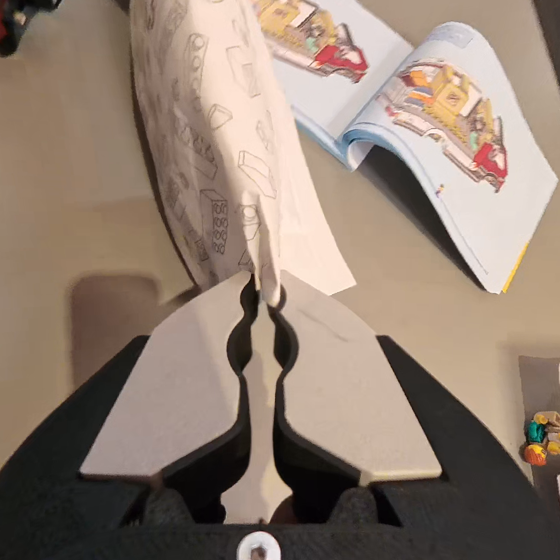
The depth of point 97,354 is 8 in.
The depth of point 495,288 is 11 in.
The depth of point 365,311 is 10 in.
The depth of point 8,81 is 9 in.
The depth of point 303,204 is 7 in.
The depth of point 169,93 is 6 in.
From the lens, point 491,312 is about 11 in away.
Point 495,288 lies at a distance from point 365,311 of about 4 in.
